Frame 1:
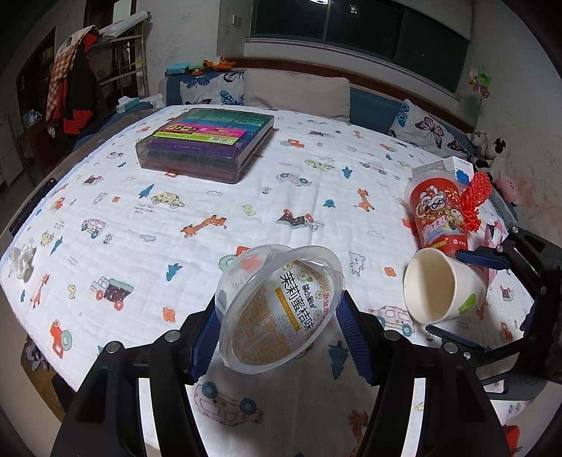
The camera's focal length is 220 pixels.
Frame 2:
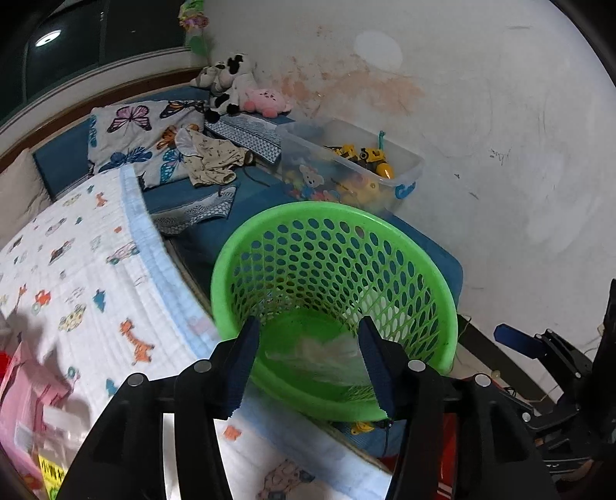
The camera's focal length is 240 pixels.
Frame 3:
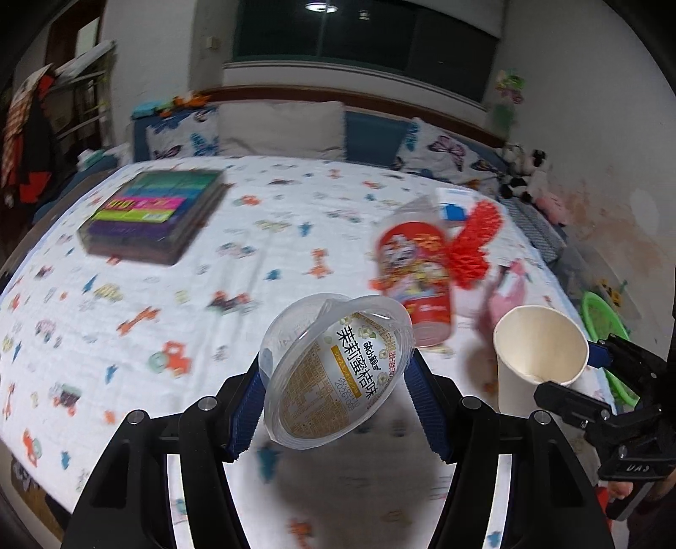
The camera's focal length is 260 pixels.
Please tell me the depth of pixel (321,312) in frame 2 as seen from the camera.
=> Around 46.3 centimeters.
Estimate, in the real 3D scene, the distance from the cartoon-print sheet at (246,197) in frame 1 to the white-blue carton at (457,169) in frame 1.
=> Around 31.1 centimeters.
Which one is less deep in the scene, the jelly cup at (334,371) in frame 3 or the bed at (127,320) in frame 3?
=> The jelly cup.
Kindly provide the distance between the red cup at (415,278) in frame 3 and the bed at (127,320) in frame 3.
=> Around 28.6 centimeters.
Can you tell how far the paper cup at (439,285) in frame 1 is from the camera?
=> Around 15.6 centimeters.
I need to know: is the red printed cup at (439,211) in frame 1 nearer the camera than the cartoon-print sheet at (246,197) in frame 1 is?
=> Yes.
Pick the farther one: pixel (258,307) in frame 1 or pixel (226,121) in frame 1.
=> Pixel (226,121) in frame 1.
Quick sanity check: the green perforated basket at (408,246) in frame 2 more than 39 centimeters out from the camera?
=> No.
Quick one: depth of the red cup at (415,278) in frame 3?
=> Around 21.4 centimeters.
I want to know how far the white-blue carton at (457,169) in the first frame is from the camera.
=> Around 22.8 centimeters.
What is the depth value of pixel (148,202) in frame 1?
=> Around 24.1 centimeters.
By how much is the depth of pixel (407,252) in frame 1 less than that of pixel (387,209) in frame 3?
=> 19.2 centimeters.
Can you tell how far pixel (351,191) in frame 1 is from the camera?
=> Around 29.9 centimeters.
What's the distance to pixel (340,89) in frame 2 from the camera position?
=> Around 73.9 centimeters.
